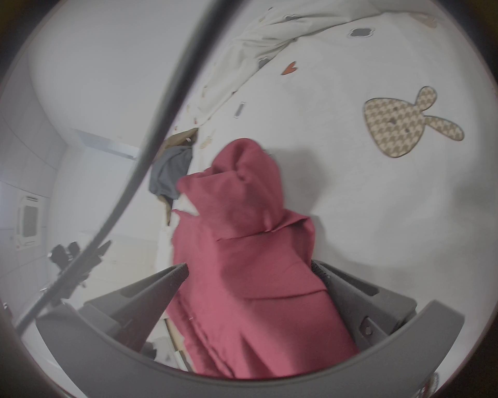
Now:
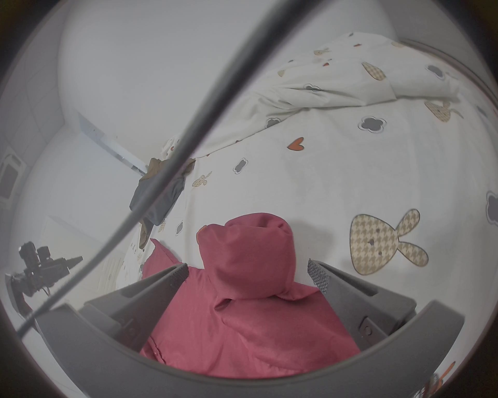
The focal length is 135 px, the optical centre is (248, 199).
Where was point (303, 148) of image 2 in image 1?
[296, 68]
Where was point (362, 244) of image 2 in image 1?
[383, 125]
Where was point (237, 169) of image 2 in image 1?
[237, 114]
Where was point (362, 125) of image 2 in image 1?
[352, 35]
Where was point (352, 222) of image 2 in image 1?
[363, 108]
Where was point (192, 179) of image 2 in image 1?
[198, 145]
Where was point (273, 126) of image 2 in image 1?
[265, 65]
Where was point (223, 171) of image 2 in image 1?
[224, 123]
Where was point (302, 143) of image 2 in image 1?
[295, 65]
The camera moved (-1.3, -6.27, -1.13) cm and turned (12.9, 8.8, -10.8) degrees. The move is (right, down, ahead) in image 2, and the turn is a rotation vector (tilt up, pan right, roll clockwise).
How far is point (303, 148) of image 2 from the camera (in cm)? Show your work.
Match in image 1: (296, 68)
Lens distortion: too large to triangulate
Depth by eye ≈ 22.0 cm
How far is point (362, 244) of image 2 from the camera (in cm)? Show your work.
Match in image 1: (383, 125)
Lens distortion: too large to triangulate
Depth by eye ≈ 10.2 cm
